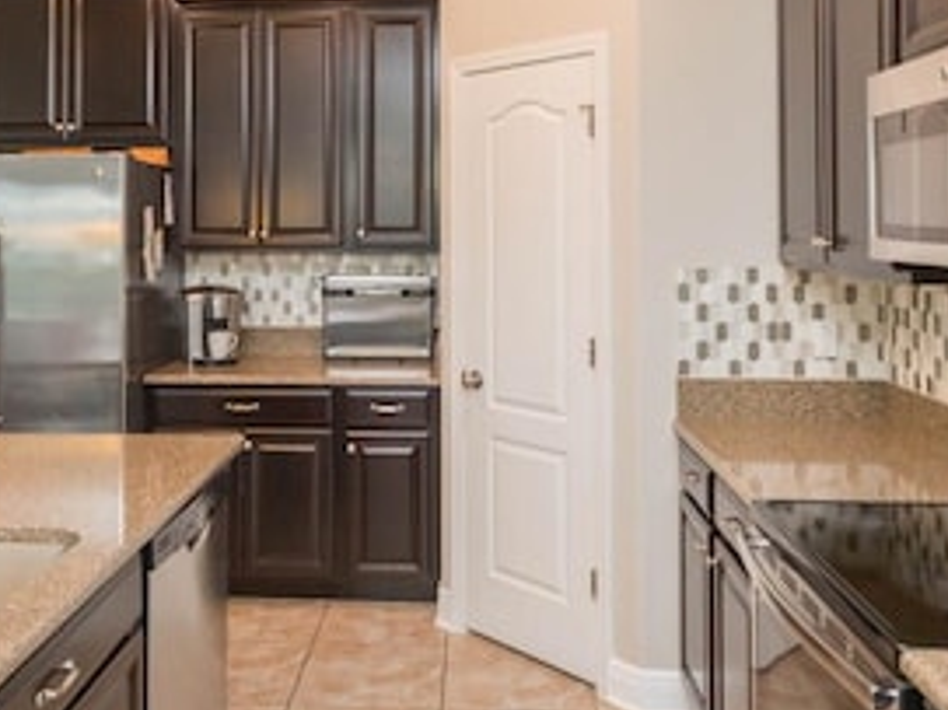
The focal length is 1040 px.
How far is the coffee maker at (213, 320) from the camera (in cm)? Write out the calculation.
Endpoints: (212, 284), (212, 366)
True size ≈ 35.1 cm
Size in the image = 366 - 284 = 82 px
Depth = focal length × true size / size in the image = 1040 × 35.1 / 82 = 445.2 cm
